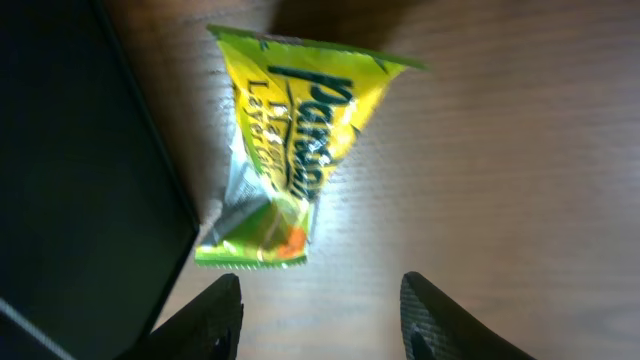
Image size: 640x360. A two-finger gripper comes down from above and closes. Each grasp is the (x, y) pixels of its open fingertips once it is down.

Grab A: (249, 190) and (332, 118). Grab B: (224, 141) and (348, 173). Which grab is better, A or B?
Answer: B

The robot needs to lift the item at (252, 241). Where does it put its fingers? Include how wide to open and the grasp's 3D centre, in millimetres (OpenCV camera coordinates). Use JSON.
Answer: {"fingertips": [[225, 148], [345, 183]], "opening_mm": 51, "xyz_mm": [-13, -5, 133]}

